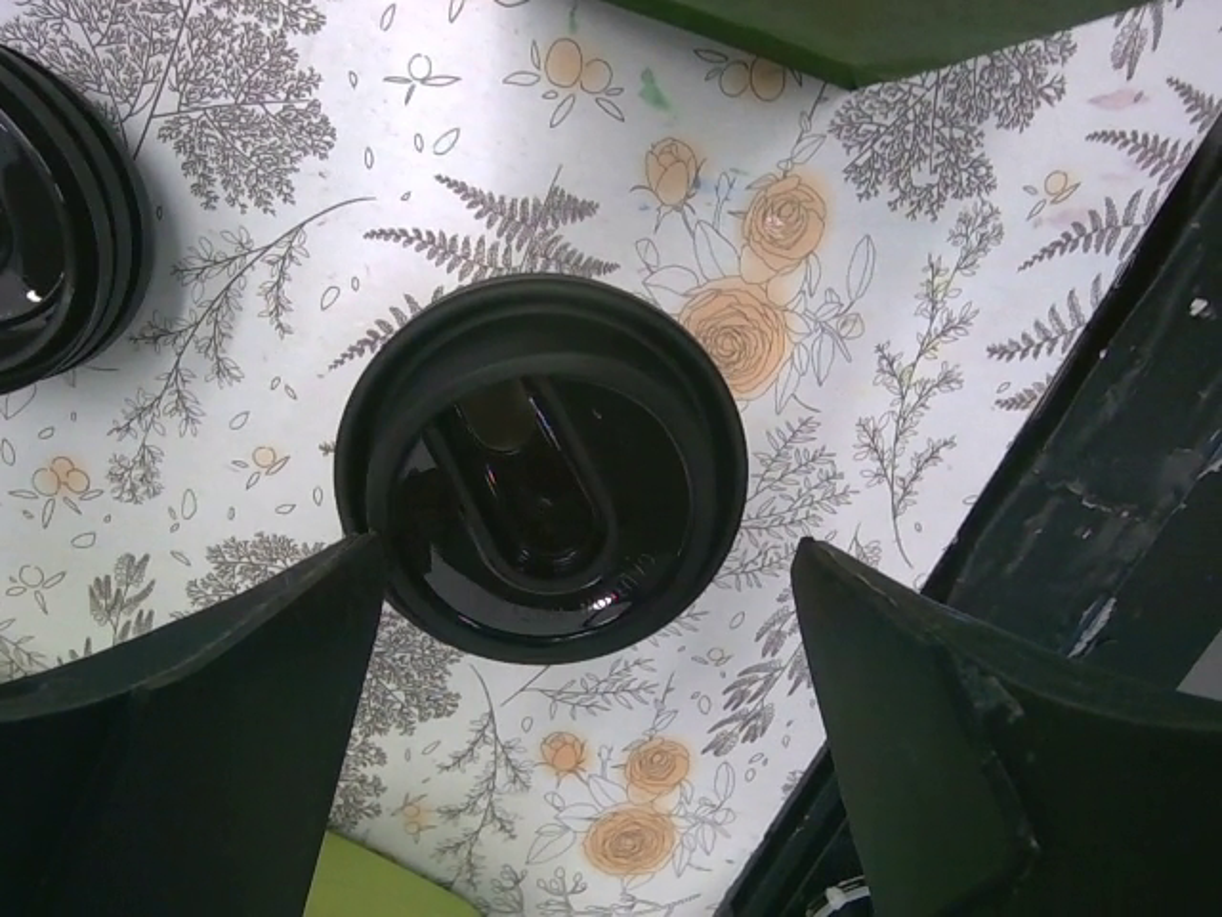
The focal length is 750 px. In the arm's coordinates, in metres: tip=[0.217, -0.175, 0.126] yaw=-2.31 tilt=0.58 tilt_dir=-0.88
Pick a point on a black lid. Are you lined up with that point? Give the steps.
Black lid: at (541, 453)
Where the gripper would land: (587, 545)
Offset right in the picture ≈ -0.009 m
Offset up in the picture ≈ 0.020 m
Picture right, in the arm's axes = (cos(yaw), sin(yaw)) = (cos(-2.31), sin(-2.31)) = (-0.674, -0.739)
Picture up, in the arm's axes = (-sin(yaw), cos(yaw)) = (0.739, -0.674)
Move = offset right * picture right + offset up * picture up = -0.009 * (-0.674, -0.739) + 0.020 * (0.739, -0.674) = (0.021, -0.007) m
Goal = tip + move = (0.217, -0.175) + (0.021, -0.007) = (0.238, -0.182) m
Length of the move = sqrt(0.021^2 + (-0.007)^2) = 0.022 m
Lined up (within 0.02 m)? 0.022 >= 0.02, so no
